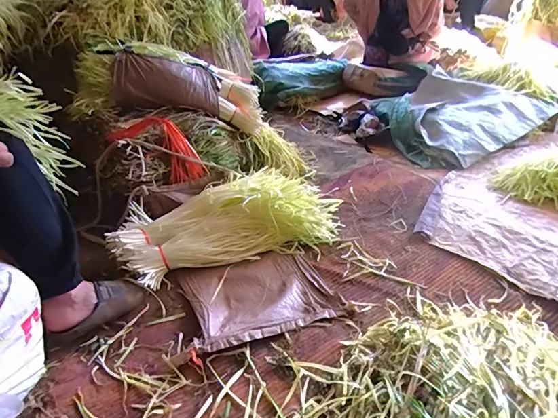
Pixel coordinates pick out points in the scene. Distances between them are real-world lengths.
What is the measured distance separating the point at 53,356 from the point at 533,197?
1.439 metres

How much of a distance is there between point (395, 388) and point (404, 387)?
0.050ft

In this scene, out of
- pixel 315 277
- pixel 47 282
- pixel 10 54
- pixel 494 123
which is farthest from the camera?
pixel 494 123

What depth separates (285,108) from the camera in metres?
2.183

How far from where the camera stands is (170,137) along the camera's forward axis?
47.48 inches

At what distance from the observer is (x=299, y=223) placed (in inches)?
42.57

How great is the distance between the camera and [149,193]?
1.156m

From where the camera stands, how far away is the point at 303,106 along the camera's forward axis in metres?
2.256

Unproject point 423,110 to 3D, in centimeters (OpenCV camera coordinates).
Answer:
(65.2, -44.6, 174.3)

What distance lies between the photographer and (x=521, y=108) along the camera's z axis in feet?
5.861

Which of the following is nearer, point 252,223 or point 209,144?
point 252,223

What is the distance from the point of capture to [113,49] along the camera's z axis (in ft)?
4.446

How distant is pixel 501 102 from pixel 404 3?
823mm

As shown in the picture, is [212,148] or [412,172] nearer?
[212,148]

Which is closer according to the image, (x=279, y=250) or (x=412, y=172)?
(x=279, y=250)

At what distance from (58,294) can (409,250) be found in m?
0.886

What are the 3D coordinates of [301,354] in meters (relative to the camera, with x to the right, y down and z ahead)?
(0.047, 0.301, 0.797)

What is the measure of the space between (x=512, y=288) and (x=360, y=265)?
0.370 metres

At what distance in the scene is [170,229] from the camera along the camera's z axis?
1052 millimetres

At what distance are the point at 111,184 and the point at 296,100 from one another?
1350 mm

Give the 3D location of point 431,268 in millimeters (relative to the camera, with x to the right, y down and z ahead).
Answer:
(407, 159, 1030)

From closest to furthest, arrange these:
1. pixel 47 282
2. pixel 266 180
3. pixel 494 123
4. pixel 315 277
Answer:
pixel 47 282, pixel 315 277, pixel 266 180, pixel 494 123

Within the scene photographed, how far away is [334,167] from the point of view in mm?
1518
